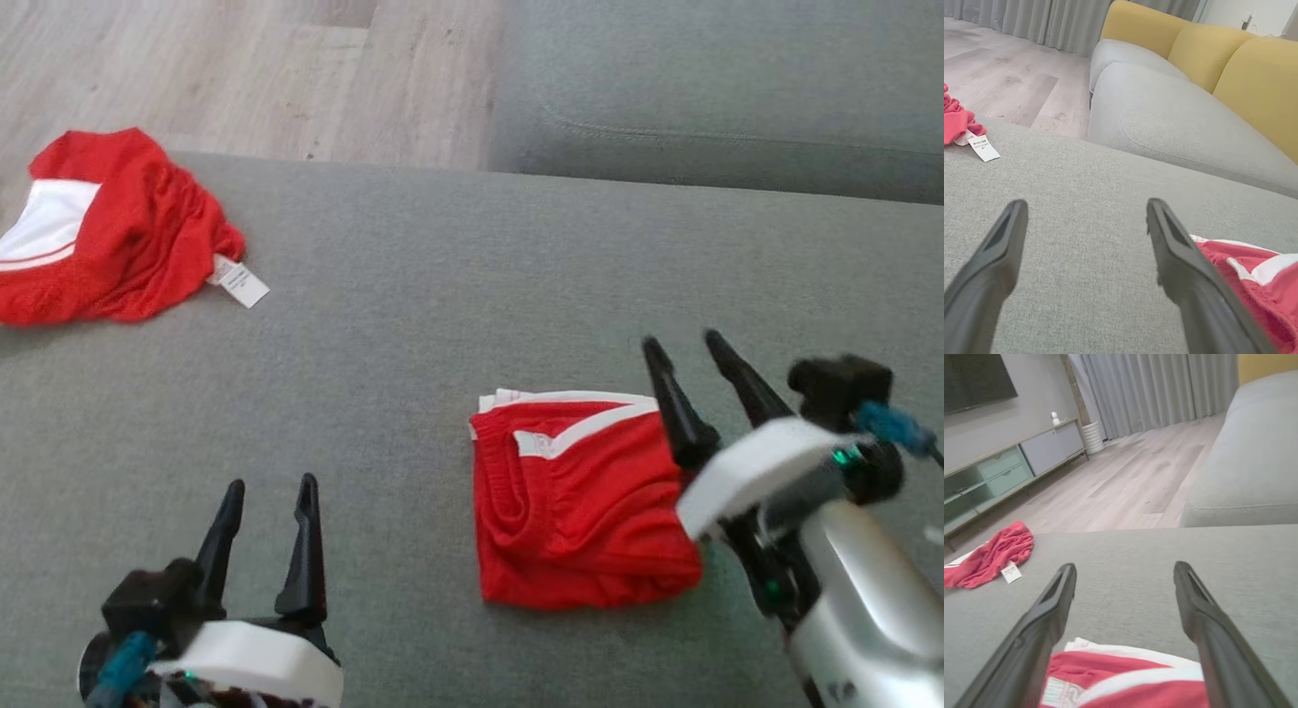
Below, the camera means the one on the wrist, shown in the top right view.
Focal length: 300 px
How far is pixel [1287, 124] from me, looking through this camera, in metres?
The camera is 1.061 m from pixel [1287, 124].
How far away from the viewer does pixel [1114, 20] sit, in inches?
Roughly 104.5 in from the viewpoint.
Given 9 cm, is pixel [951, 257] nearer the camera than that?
no
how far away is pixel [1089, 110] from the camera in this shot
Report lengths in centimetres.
185.3 cm from the camera.
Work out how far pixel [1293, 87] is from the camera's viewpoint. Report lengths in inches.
The camera is 43.2 in from pixel [1293, 87].
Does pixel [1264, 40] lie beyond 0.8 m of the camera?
yes
